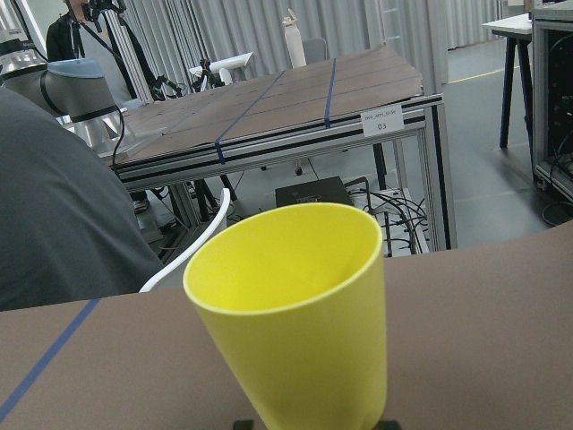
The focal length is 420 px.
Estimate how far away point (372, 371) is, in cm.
15.8
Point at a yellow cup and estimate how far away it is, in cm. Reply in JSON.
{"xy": [295, 305], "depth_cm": 13.0}
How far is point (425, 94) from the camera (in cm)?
83.0
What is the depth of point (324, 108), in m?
0.954
